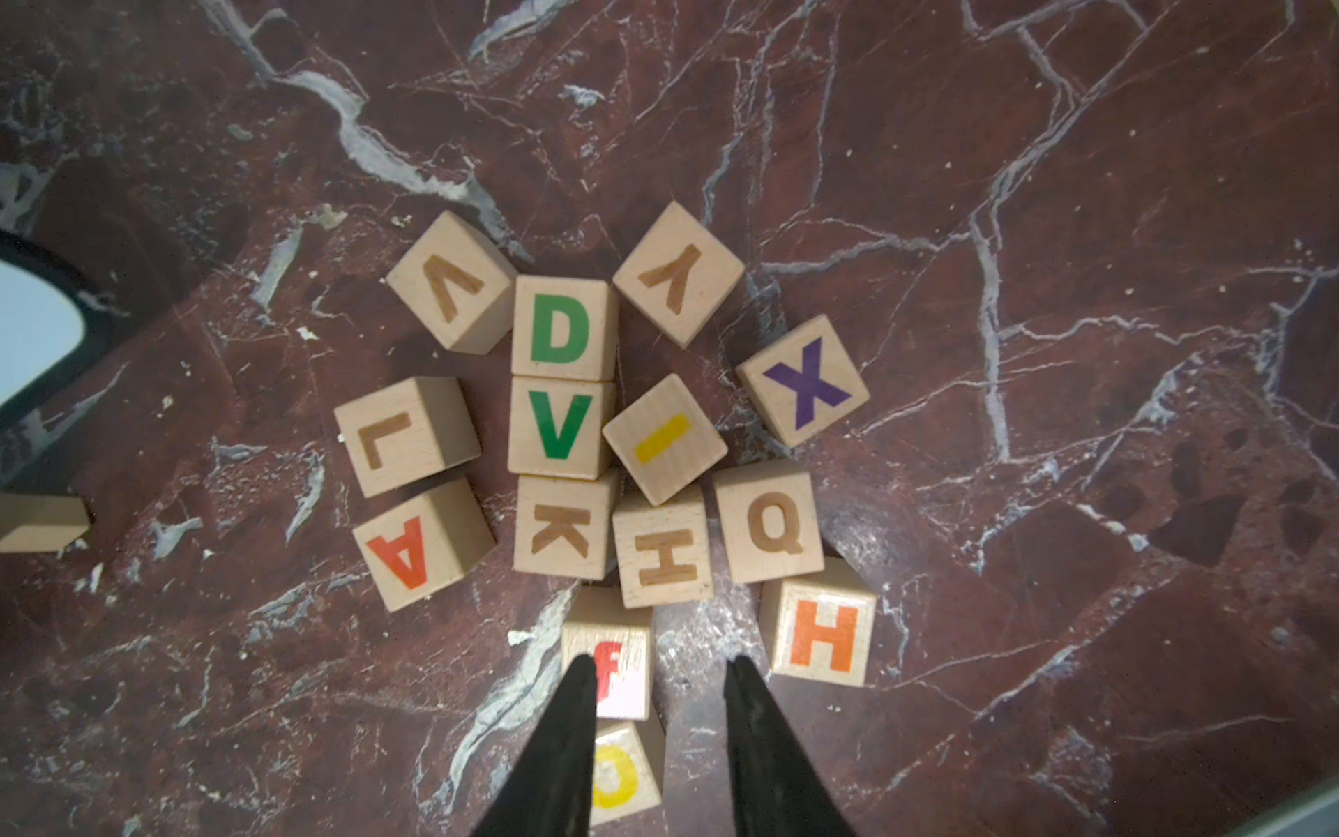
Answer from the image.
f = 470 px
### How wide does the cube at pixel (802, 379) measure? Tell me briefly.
Looks like 0.032 m.

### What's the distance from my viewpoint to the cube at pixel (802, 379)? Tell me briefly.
Looks like 0.146 m.

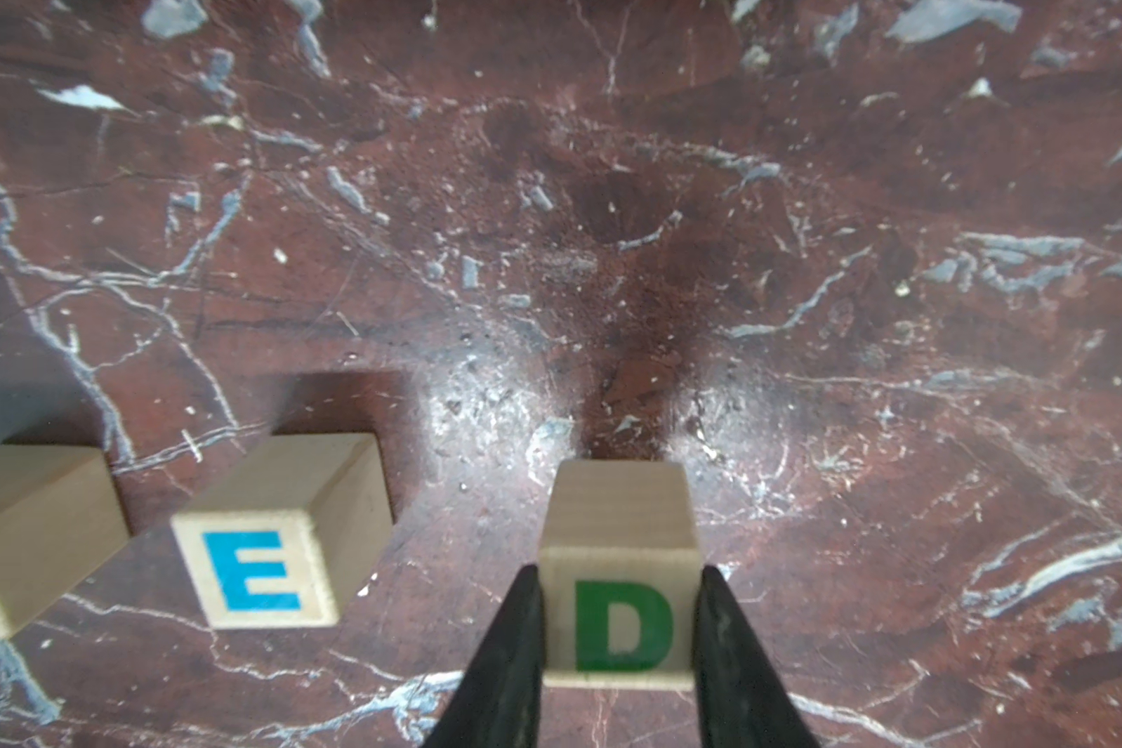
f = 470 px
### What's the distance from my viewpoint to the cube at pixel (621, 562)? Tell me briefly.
Looks like 0.084 m.

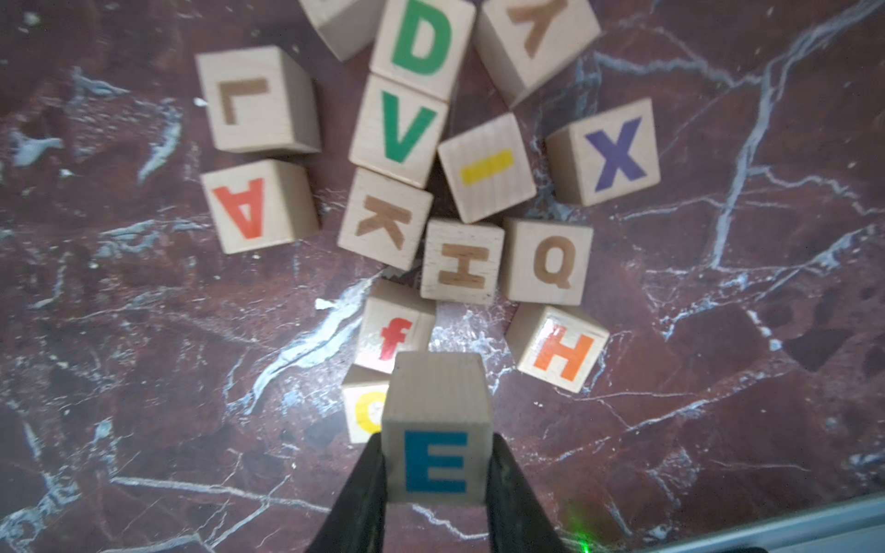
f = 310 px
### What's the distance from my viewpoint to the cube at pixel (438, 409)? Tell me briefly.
Looks like 0.084 m.

